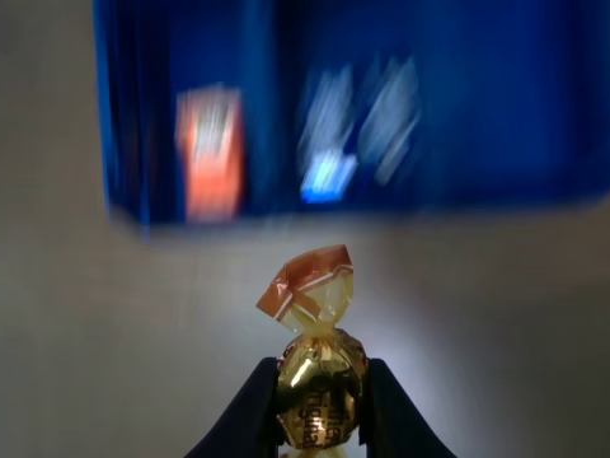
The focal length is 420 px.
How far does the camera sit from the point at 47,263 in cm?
34.9

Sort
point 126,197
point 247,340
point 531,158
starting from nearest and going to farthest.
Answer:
point 126,197 → point 531,158 → point 247,340

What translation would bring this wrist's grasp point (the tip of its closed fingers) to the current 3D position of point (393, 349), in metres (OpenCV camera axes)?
(0.058, 0.056, 0.200)

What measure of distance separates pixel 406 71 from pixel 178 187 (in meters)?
0.186

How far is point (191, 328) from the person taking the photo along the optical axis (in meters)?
0.325

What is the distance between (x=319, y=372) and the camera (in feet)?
0.262

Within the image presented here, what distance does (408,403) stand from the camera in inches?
2.85

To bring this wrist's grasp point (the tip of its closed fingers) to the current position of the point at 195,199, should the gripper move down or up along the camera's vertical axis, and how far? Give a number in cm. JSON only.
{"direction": "up", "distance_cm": 5.2}

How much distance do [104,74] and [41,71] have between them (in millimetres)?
150

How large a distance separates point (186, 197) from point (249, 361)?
13.1 cm

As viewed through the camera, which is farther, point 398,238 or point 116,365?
point 116,365

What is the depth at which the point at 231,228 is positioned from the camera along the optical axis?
12.74 inches

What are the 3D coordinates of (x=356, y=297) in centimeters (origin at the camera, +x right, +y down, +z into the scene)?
(3.8, 5.0, 30.4)

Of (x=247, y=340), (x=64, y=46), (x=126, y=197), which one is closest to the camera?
(x=126, y=197)

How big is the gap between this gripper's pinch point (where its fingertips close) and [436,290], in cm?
21.6

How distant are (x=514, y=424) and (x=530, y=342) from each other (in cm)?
5.9

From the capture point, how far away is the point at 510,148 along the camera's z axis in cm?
28.7

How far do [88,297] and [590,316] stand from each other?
0.377m

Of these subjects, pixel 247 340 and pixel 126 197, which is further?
pixel 247 340

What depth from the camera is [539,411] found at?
0.916 feet

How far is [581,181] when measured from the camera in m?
0.279

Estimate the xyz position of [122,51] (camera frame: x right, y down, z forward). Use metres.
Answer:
(-0.112, -0.110, 0.264)

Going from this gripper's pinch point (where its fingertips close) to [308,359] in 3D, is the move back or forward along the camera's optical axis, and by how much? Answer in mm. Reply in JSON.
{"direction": "back", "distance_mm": 17}

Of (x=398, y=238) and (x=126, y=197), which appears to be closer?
(x=126, y=197)

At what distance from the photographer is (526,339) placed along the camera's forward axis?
0.928 feet

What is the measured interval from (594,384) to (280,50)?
0.319 meters

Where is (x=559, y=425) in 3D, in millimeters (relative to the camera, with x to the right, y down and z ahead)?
(178, 137, 276)
